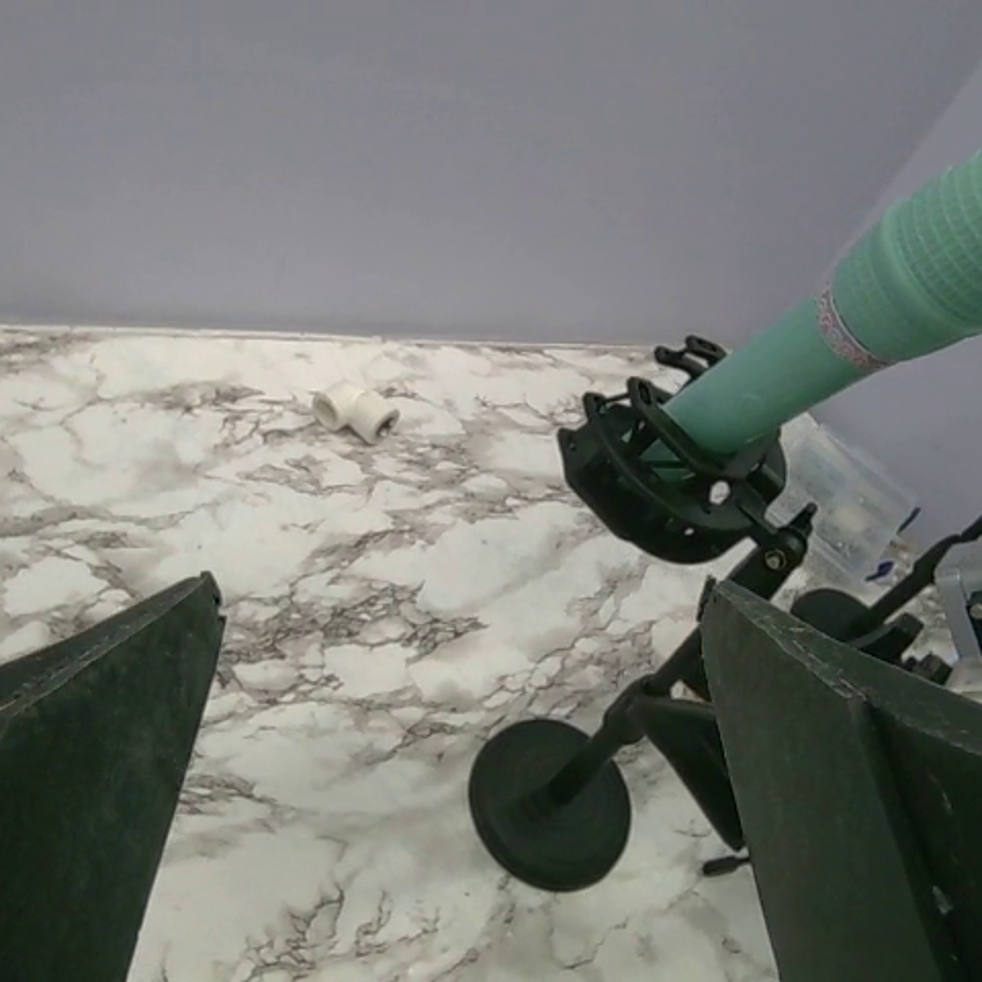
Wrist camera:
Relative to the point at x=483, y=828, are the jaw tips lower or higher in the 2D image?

higher

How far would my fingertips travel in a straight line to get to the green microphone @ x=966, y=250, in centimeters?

16.6

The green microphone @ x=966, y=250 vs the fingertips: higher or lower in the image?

higher

